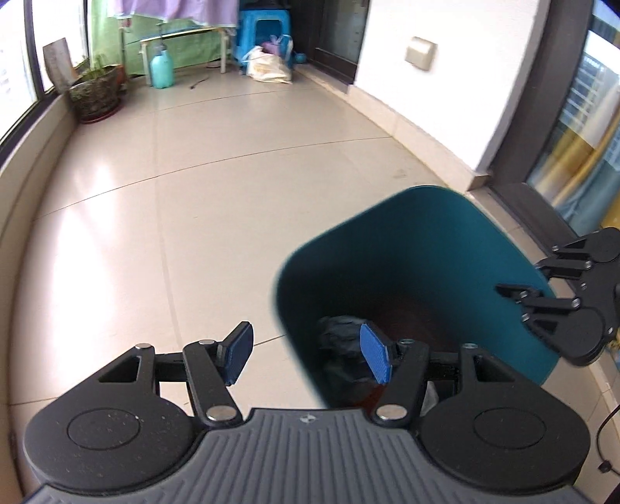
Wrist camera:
<question>what depth is the point at (339, 209) at</question>
<answer>69.7 cm.</answer>
<question>Which one is less deep in the scene, the point at (250, 299) or the point at (340, 108)?</question>
<answer>The point at (250, 299).</answer>
<question>Note to self: check how much farther the point at (246, 118) is from the camera than the point at (235, 257).</question>
<answer>43.7 cm.</answer>
<question>Next: the point at (304, 114) or the point at (477, 367), which is closer to the camera?</question>
<answer>The point at (477, 367).</answer>
<question>Taking depth into account, what's the distance between the point at (304, 114) and the point at (235, 257)?</question>
<answer>77.3 cm.</answer>
